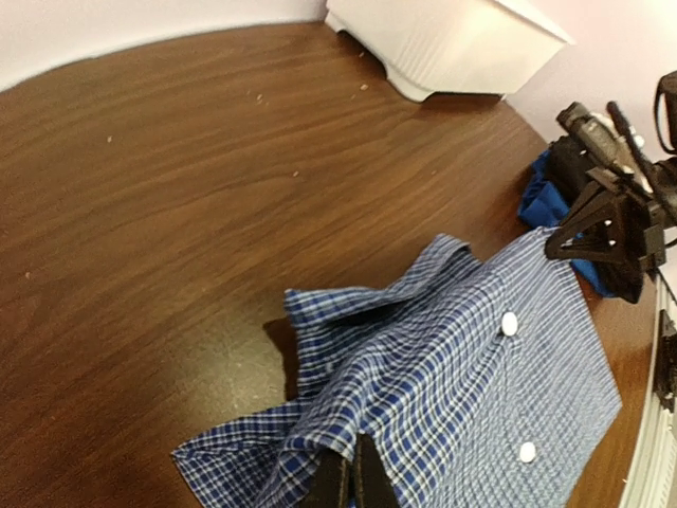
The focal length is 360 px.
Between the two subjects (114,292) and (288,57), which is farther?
(288,57)

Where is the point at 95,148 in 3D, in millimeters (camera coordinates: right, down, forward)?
(-192, -88, 215)

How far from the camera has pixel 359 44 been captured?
0.440 m

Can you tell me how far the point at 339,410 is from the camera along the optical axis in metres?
0.103

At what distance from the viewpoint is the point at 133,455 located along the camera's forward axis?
0.144 meters

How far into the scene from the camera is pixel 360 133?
1.091 feet

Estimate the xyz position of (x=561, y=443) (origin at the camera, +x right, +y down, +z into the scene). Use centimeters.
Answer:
(16.6, 13.9, 21.9)

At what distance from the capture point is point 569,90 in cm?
52.4

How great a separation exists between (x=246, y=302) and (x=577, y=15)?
0.709m

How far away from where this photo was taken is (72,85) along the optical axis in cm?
23.1

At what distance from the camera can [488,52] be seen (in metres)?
0.359

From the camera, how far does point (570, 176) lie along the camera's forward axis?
34.0cm

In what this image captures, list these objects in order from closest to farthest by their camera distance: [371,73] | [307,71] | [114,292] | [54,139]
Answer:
[114,292] → [54,139] → [307,71] → [371,73]

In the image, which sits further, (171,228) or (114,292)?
(171,228)

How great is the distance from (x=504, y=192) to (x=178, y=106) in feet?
1.179

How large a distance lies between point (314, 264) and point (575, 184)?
307 millimetres

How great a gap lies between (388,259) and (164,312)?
6.45 inches

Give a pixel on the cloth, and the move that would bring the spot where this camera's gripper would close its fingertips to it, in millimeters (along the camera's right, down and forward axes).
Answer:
(465, 370), offset (62, 3, 84)
